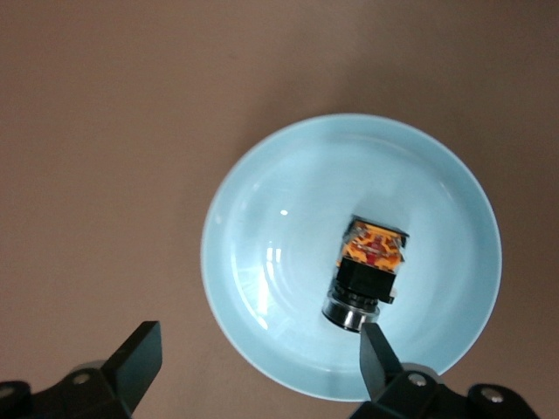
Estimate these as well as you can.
Depth check: which is nearer the camera, the orange switch seen at (x=370, y=262) or the blue dish seen at (x=263, y=254)? Answer: The orange switch, I think.
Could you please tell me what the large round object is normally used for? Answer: It is a plate or shallow dish, normally used for serving or holding food.
Please identify which of point (x=45, y=85) and point (x=545, y=87) is nearest the camera. Answer: That's point (x=545, y=87).
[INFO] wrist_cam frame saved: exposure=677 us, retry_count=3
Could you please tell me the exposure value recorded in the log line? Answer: 677 us
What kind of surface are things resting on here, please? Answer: They are resting on a plain, smooth brown surface.
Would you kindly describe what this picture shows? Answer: A light blue plate sits on a brown surface with a small black and orange component with a metallic ring on it, while two dark gripper fingers reach in from the bottom edge.
